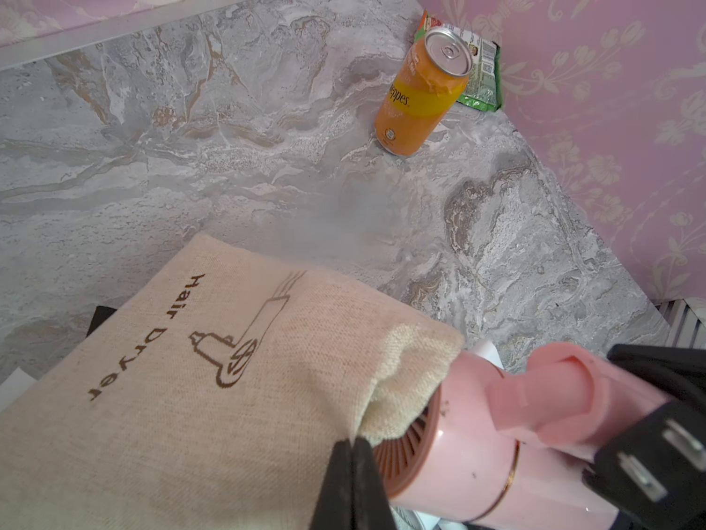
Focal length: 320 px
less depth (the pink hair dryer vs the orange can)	the pink hair dryer
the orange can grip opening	6.3 cm
